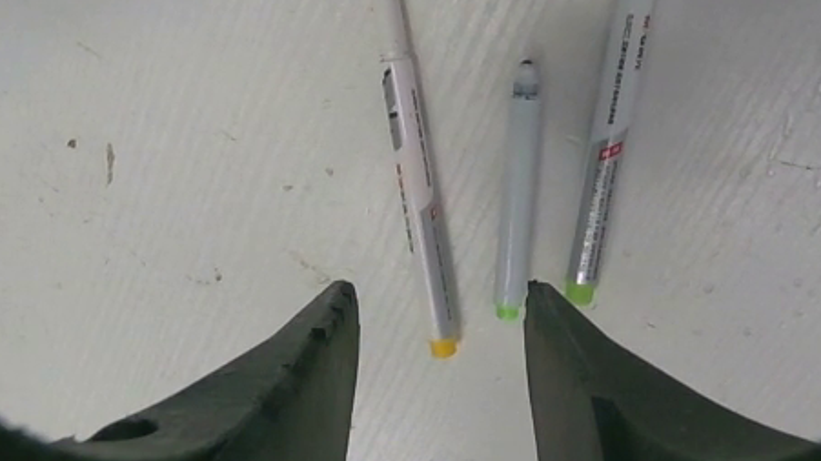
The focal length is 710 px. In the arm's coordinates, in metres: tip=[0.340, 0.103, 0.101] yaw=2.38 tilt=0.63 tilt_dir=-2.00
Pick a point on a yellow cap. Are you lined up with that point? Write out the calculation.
Yellow cap: pixel (443, 348)
Spot straight below the gripper: (502, 199)
Offset right in the picture ≈ -0.018 m
Offset up in the picture ≈ -0.052 m
Picture right, in the arm's axes = (cos(yaw), sin(yaw)) = (cos(2.38), sin(2.38)) = (-0.724, 0.690)
Picture up, in the arm's axes = (-sin(yaw), cos(yaw)) = (-0.690, -0.724)
Move = offset right × picture right + offset up × picture up = -0.018 × (-0.724, 0.690) + (-0.052) × (-0.690, -0.724) = (0.049, 0.025) m
Goal = tip + move = (0.340, 0.103) + (0.049, 0.025) = (0.389, 0.128) m
Length of the move = √(0.049² + 0.025²) = 0.055 m
Lined up (within 0.02 m)? 0.055 ≥ 0.02, so no
